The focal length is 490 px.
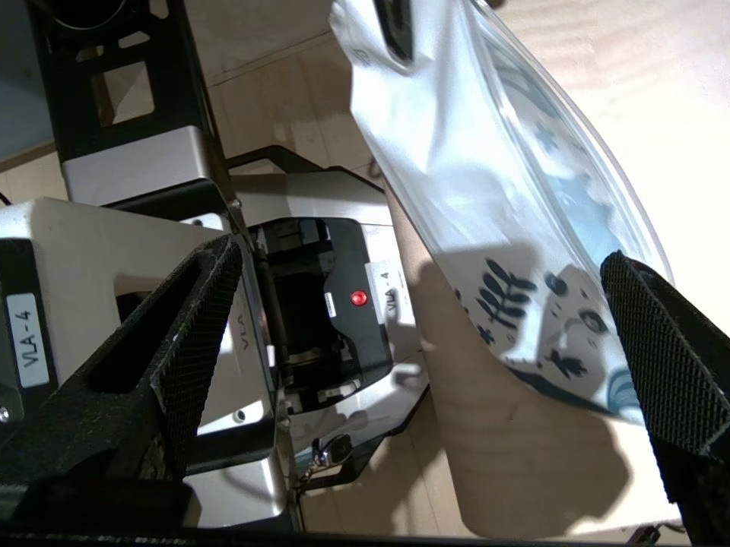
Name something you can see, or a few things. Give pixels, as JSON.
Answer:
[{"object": "bag", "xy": [501, 228]}]

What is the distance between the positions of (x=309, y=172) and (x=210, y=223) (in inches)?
16.38

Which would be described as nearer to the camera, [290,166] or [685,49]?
[685,49]

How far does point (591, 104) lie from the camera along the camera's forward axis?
0.263 m

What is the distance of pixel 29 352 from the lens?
21.8cm

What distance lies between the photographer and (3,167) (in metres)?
1.224

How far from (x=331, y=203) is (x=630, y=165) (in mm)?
607

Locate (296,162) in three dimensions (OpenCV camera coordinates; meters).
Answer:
(-0.120, -0.195, 0.863)

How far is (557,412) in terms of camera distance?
261 millimetres

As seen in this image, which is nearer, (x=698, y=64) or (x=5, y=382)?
(x=5, y=382)

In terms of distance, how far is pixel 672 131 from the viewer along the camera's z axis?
10.00 inches

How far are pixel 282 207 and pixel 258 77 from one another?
46.2 cm

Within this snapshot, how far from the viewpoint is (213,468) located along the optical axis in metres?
0.444

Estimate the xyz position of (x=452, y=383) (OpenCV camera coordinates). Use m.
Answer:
(0.050, 0.062, 0.278)

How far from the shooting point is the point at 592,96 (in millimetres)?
263

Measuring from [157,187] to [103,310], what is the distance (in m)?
0.230

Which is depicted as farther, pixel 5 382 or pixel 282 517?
pixel 282 517

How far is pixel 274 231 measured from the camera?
86.6 centimetres
